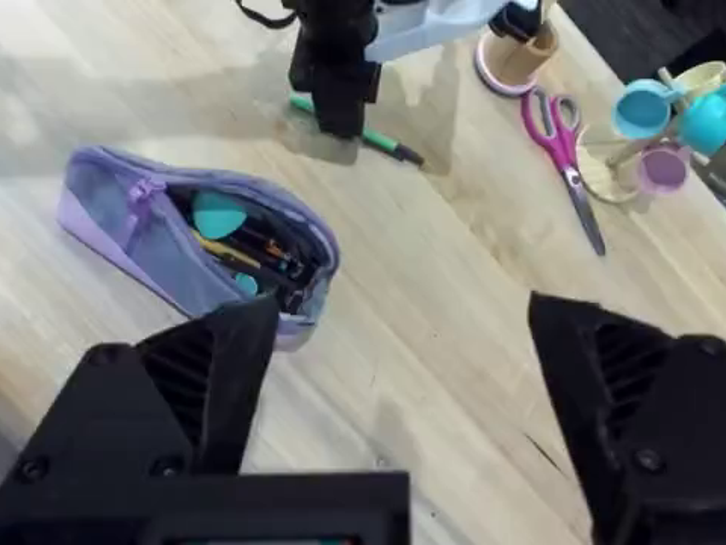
sensor-to-point at 648,129 distance (cm)	55.9
the point at 295,177 z-depth (cm)	52.6
measured depth of the point at 374,424 (cm)	49.9
